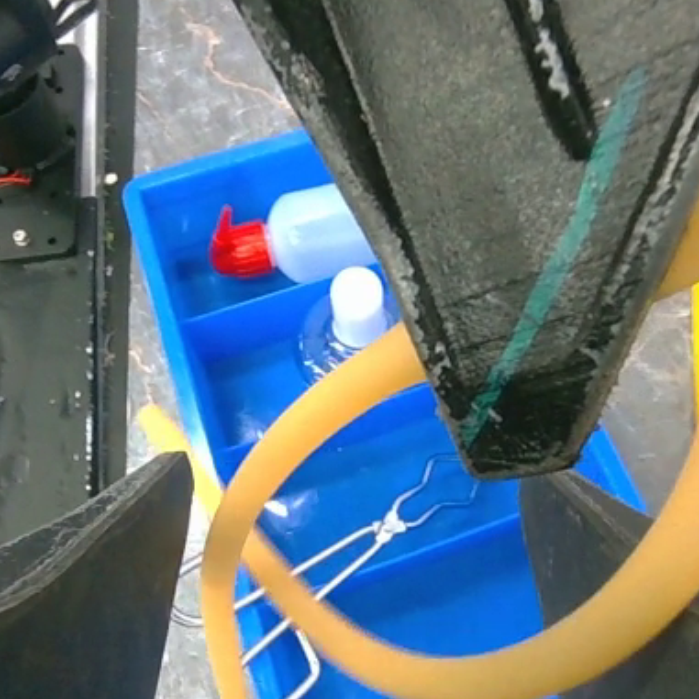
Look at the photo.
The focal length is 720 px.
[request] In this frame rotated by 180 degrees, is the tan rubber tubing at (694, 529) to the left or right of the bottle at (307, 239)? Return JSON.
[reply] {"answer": "left"}
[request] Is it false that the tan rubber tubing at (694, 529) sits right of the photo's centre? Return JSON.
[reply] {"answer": "no"}
